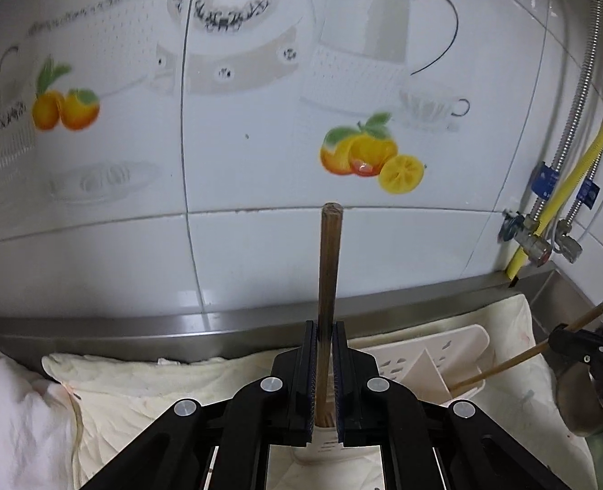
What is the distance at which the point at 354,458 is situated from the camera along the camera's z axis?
0.237 meters

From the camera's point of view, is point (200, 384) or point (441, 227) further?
point (441, 227)

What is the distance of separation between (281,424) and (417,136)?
8.80 inches

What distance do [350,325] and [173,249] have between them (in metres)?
0.198

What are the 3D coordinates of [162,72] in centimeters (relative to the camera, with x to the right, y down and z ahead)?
(-9.1, -11.0, 13.6)

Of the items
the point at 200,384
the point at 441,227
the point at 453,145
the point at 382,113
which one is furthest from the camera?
the point at 441,227

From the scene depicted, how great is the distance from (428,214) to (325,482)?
306mm

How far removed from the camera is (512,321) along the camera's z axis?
391mm

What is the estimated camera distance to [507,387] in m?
0.306

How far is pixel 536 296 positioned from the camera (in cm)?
44.3

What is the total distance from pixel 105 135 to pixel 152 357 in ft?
0.680

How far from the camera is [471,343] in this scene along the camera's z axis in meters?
0.239

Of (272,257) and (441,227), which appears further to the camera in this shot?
(441,227)

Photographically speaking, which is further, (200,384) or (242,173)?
(200,384)

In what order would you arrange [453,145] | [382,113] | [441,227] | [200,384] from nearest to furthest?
[382,113] → [453,145] → [200,384] → [441,227]

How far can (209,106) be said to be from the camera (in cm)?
16.0

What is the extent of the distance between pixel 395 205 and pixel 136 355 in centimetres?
29.3

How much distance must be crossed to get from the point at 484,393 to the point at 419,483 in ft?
1.318

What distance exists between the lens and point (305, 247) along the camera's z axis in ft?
0.814

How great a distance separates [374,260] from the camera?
0.280 m

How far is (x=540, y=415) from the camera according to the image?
251mm

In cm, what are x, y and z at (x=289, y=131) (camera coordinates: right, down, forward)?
(-0.9, -7.9, 18.4)

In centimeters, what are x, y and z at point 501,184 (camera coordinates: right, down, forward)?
(23.2, -7.5, 26.0)
